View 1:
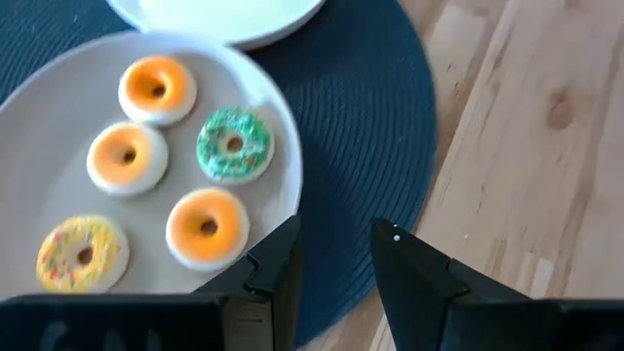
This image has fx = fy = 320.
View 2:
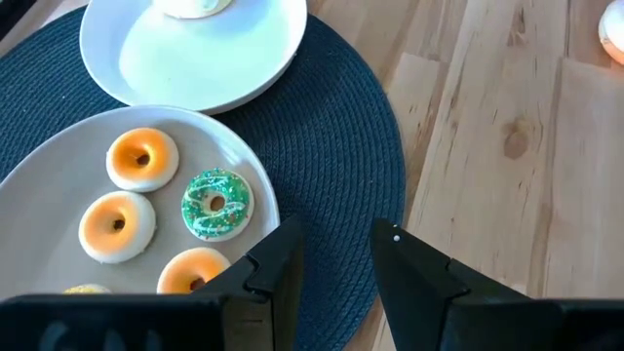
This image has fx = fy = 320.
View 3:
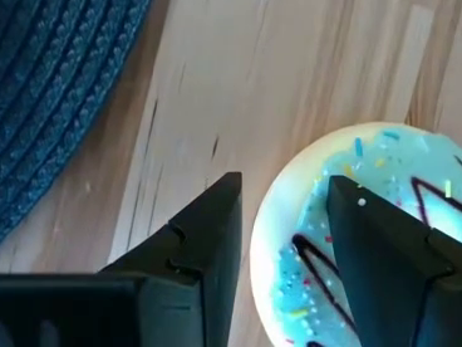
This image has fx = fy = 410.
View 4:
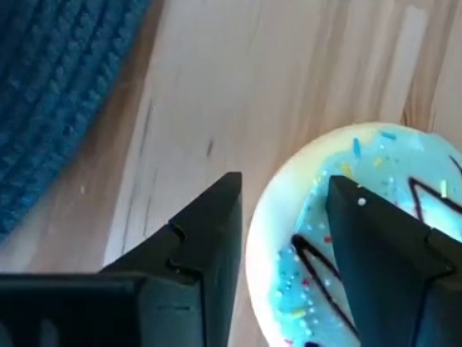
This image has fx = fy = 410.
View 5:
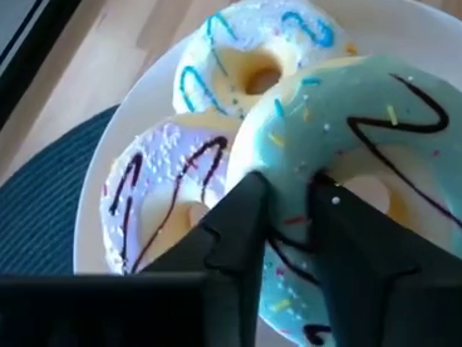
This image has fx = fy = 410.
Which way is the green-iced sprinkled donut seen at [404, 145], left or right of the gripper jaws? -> right
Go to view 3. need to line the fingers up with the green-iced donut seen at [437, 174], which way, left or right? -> right
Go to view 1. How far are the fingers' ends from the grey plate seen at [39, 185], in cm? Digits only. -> 21.4
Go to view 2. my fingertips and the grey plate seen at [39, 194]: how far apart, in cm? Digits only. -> 23.7
